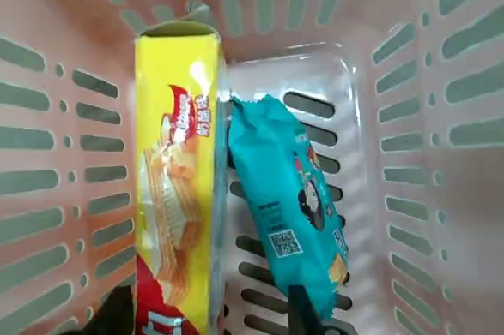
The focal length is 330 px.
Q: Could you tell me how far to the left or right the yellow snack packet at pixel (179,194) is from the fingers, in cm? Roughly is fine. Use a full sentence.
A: The sideways correction needed to align the end effector with the yellow snack packet at pixel (179,194) is 1 cm to the left.
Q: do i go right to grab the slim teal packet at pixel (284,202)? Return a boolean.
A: True
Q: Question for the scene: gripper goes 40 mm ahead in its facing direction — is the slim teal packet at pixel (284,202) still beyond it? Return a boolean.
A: False
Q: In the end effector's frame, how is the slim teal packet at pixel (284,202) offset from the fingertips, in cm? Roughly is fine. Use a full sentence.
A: In the gripper's frame, the offset from the fingertips to the slim teal packet at pixel (284,202) is 4 cm to the right, 4 cm up and 2 cm forward.
